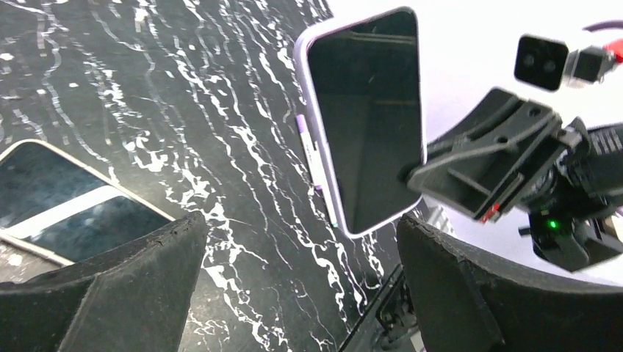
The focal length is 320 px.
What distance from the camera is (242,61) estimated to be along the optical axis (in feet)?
1.517

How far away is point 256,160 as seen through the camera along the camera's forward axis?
1.393 ft

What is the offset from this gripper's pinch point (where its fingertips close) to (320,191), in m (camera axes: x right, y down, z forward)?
(0.025, 0.002, 0.344)

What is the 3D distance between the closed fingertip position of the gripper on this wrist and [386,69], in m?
0.097

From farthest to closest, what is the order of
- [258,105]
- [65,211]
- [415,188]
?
[258,105] > [65,211] > [415,188]

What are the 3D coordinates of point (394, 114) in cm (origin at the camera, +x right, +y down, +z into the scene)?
(5.5, -4.0, 19.6)

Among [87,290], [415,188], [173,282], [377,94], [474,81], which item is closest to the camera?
[87,290]

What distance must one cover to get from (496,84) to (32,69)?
0.705m

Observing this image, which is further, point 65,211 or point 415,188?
point 65,211

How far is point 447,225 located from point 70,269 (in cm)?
80.6

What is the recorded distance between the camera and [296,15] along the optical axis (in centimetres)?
60.0

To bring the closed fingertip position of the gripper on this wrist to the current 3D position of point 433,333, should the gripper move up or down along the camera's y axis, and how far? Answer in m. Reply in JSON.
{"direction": "down", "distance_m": 0.034}

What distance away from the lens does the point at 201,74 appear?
0.404 metres

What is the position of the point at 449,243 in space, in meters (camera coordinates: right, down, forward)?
(0.045, 0.020, 0.100)

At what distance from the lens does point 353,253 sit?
505 millimetres

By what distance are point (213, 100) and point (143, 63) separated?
3.44 inches

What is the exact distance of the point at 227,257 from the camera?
352 mm

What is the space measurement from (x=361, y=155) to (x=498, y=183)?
0.125m

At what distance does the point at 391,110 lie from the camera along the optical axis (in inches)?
7.62

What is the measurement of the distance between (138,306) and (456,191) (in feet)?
0.776

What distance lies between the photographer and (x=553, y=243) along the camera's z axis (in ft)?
1.043

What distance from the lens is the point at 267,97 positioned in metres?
0.476

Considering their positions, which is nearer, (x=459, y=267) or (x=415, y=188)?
(x=459, y=267)

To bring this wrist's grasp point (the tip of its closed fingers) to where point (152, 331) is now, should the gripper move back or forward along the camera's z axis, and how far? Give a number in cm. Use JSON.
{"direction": "back", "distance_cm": 5.4}

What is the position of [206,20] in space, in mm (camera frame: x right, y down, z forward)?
(-138, -221, 439)

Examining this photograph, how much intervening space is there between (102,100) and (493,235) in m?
0.792

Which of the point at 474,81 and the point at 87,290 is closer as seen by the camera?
the point at 87,290
